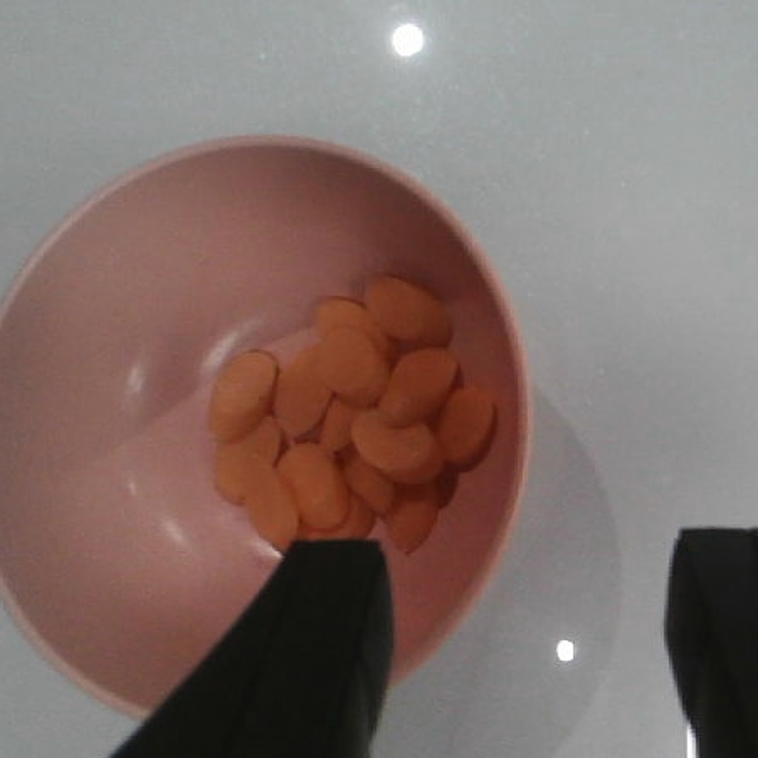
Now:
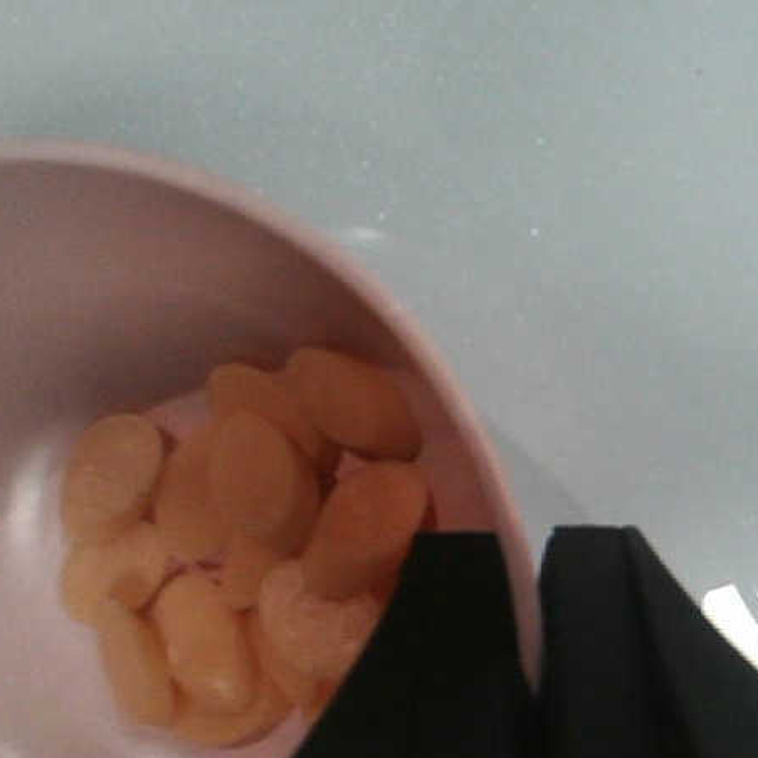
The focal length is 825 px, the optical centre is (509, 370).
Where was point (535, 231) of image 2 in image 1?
[552, 159]
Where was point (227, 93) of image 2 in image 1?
[361, 82]
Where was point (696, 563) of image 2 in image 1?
[660, 366]
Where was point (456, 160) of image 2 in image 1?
[503, 118]
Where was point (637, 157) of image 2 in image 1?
[616, 114]
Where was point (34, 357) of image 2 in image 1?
[251, 211]
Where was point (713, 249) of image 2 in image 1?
[664, 167]
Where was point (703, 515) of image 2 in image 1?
[663, 334]
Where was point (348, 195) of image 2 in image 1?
[435, 141]
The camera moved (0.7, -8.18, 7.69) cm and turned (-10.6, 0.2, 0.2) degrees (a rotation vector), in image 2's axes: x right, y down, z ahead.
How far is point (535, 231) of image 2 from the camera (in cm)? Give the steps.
Match in image 1: (552, 159)
Lens distortion: small
With the camera's turn undone = (552, 159) rotated by (10.6, -0.2, -0.2) degrees = (551, -14)
Shift in y = -14 - 231 = -245 px
Pixels from centre = -14 - 370 = -384 px
Depth = (focal length × move down - pixels from centre × move ahead) / shift = (825 × (-8.18) - (-384) × 7.69) / (-245) = (-6748.5 - (-2952.96)) / (-245) = -3795.54 / (-245) = 15.5 cm
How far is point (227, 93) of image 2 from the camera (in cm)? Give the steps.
Match in image 1: (361, 82)
Lens distortion: small
With the camera's turn undone = (361, 82) rotated by (10.6, -0.2, -0.2) degrees = (343, -103)
Shift in y = -103 - 93 = -196 px
Pixels from centre = -103 - 370 = -473 px
Depth = (focal length × move down - pixels from centre × move ahead) / shift = (825 × (-8.18) - (-473) × 7.69) / (-196) = (-6748.5 - (-3637.37)) / (-196) = -3111.13 / (-196) = 15.9 cm
